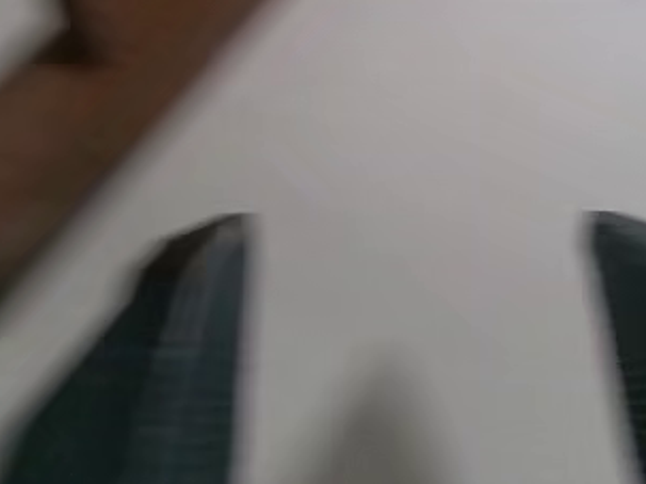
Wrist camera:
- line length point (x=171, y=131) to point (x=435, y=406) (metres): 0.072
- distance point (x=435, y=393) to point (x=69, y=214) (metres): 0.064
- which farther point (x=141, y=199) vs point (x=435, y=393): point (x=141, y=199)
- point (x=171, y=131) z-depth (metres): 0.154
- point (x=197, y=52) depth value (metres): 0.160
